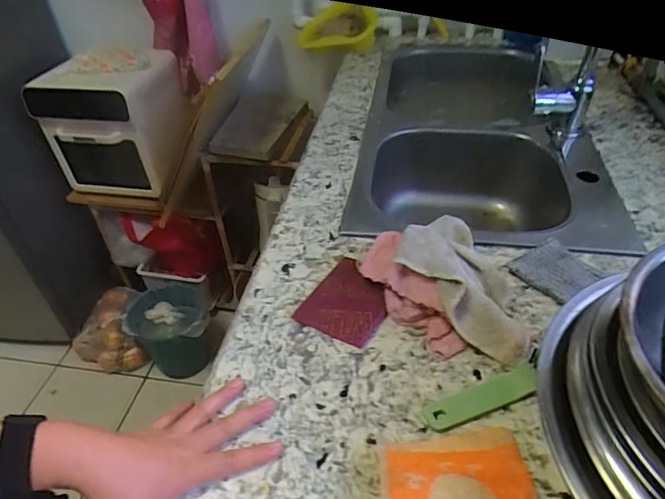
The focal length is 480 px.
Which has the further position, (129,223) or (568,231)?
(129,223)

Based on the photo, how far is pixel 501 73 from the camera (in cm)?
107.0

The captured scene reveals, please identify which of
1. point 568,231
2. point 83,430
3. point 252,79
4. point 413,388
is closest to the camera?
point 83,430

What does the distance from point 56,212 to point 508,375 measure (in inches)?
55.84

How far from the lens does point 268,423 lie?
17.00 inches

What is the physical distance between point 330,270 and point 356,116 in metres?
0.382

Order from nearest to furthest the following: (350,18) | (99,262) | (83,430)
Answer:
1. (83,430)
2. (350,18)
3. (99,262)

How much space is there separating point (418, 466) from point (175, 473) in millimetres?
187

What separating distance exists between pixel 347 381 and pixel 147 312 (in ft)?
3.528

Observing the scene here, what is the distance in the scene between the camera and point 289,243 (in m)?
0.617

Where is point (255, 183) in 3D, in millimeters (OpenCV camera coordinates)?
(-211, -181, 1319)

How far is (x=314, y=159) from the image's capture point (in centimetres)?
76.9

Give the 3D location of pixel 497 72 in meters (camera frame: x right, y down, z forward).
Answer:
(0.368, -0.395, 1.067)

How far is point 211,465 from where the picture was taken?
15.35 inches

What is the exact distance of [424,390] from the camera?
1.477ft

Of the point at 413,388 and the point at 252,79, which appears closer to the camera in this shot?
the point at 413,388

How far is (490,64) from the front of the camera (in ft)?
3.452

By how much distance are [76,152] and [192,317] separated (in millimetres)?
631

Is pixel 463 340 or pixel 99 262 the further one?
pixel 99 262

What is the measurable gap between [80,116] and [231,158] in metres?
0.388

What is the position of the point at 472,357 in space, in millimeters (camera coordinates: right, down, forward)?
(138, 107, 473)

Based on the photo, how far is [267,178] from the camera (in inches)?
50.46

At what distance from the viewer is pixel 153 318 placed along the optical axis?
1.379 metres
